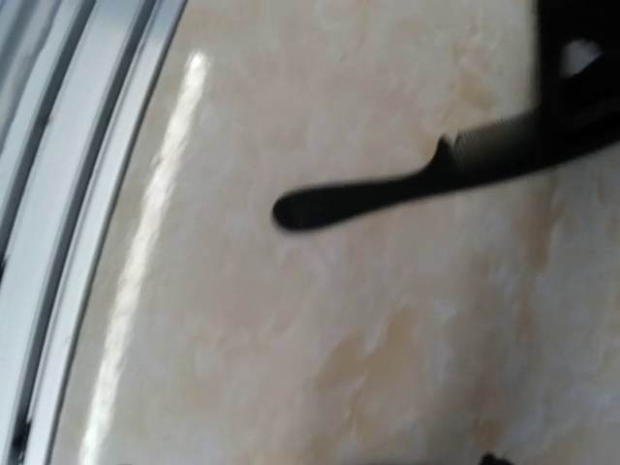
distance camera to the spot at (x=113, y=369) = 8 inches
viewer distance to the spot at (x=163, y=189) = 8 inches
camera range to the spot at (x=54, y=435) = 7 inches
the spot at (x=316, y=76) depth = 8 inches
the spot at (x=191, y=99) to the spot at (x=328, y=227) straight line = 3 inches
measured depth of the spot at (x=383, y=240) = 8 inches
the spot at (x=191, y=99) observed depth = 8 inches
